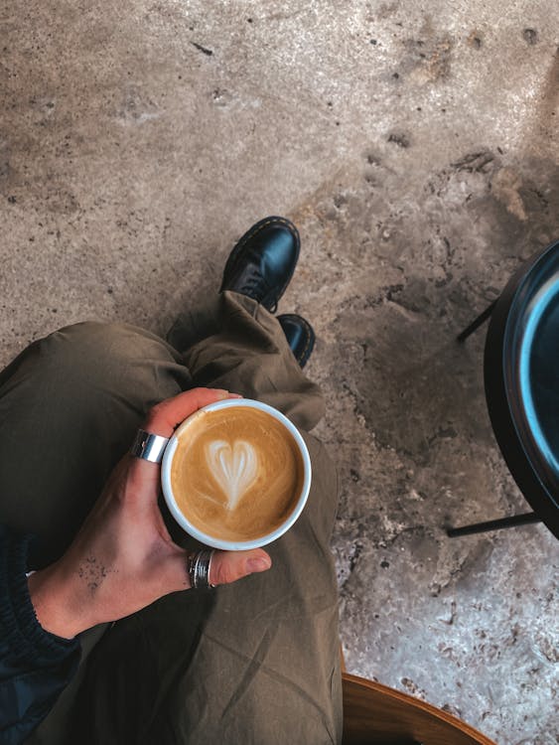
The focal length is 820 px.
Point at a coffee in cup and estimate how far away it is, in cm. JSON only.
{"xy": [235, 475], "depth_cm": 49.3}
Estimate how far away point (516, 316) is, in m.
0.631
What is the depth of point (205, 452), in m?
0.496
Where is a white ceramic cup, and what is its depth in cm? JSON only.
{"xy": [205, 535], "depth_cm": 47.1}
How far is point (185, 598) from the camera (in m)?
0.537
